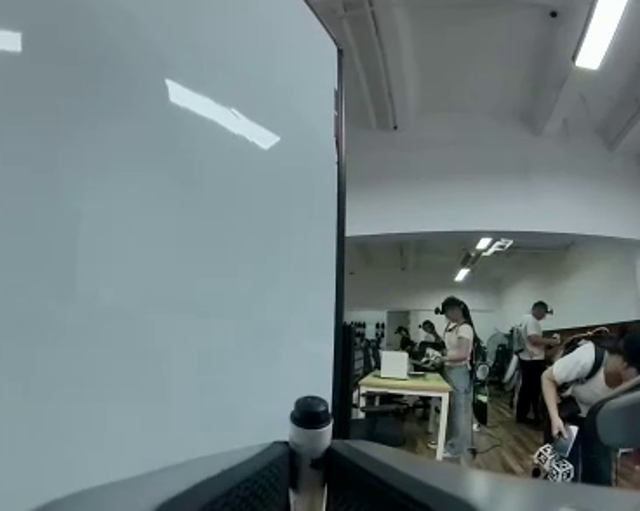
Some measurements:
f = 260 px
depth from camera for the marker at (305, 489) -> 83 millimeters.
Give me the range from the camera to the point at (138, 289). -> 135 millimeters.
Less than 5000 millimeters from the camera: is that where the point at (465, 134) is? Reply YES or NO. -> YES.
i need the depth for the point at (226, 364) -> 181 millimeters.
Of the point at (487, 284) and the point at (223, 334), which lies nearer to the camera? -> The point at (223, 334).
